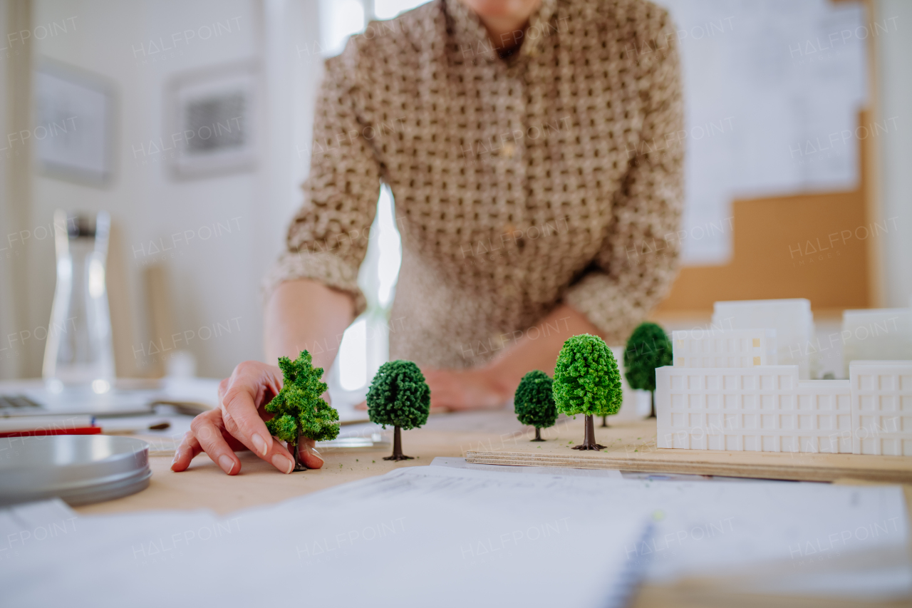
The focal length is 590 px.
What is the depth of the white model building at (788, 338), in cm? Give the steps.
Edges: (711, 326), (813, 326)
Real size ≈ 12.9 cm
Apparent size = 813 - 711 = 102 px
Depth = focal length × real size / apparent size = 590 × 12.9 / 102 = 74.6 cm
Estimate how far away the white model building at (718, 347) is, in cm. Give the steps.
Edges: (673, 349), (776, 347)
Real size ≈ 10.9 cm
Apparent size = √((776 - 673)² + (349 - 347)²) = 103 px
Depth = focal length × real size / apparent size = 590 × 10.9 / 103 = 62.4 cm
